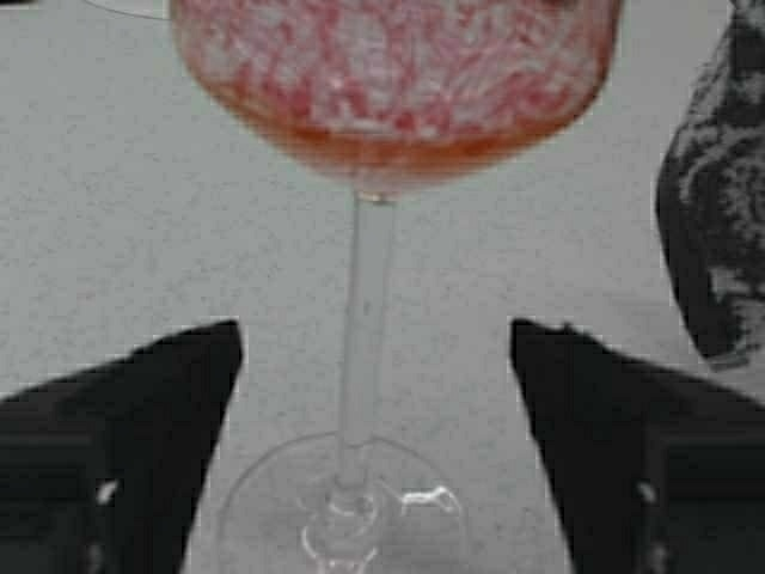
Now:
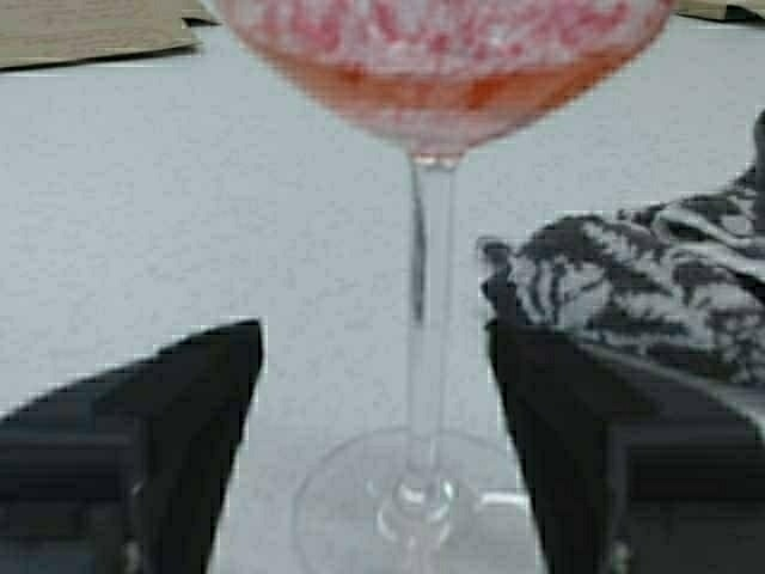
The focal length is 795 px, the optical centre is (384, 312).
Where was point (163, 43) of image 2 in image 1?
out of view
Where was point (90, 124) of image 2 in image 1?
out of view
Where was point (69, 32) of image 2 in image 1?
out of view
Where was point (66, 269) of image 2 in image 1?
out of view
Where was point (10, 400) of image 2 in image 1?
out of view
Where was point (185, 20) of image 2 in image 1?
out of view
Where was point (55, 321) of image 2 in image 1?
out of view
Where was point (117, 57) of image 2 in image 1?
out of view
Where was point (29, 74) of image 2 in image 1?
out of view
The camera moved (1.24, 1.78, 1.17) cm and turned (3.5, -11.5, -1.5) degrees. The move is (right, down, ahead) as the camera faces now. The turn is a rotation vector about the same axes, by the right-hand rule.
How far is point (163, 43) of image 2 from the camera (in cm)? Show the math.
Same point in image 1: out of view, so can't triangulate
Depth by eye ≈ 64.3 cm
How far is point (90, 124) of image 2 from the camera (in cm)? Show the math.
Same point in image 1: out of view, so can't triangulate
Depth by eye ≈ 47.7 cm
